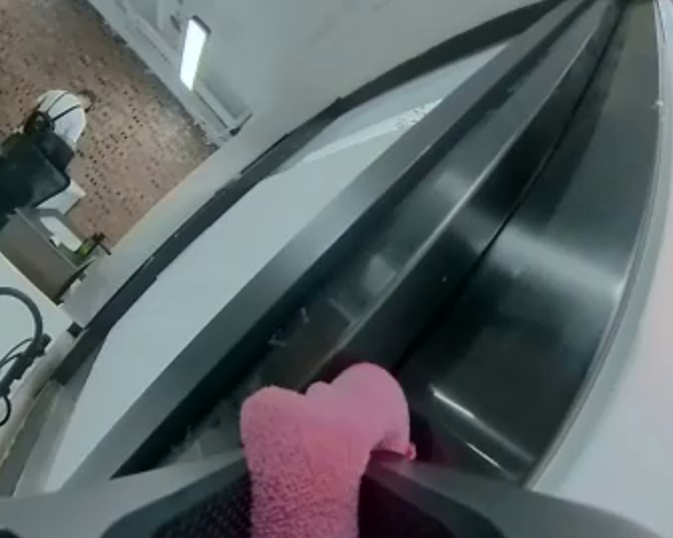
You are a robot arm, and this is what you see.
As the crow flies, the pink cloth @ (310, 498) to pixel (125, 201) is 384.6 centimetres.
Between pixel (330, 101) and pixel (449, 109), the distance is 200.4 centimetres.
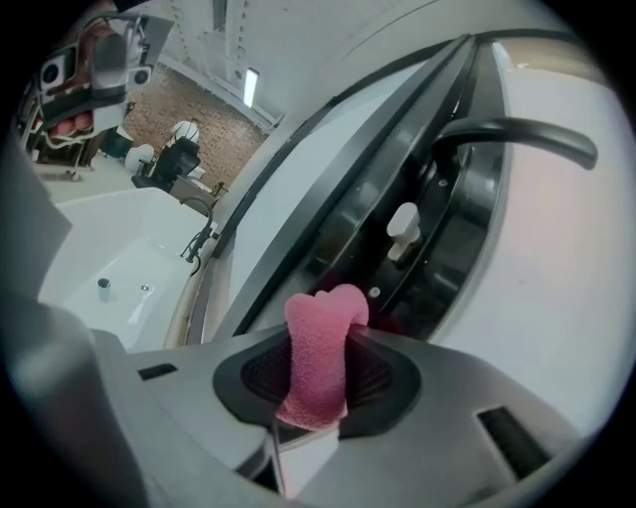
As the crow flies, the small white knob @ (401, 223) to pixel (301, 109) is 285.8 centimetres.
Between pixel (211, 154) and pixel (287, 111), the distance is 185.2 centimetres.
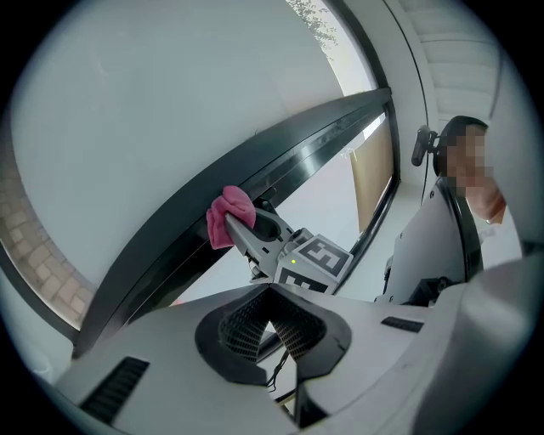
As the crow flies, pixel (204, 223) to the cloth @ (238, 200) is 8.1 centimetres.
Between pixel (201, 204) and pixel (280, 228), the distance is 15.2 centimetres.
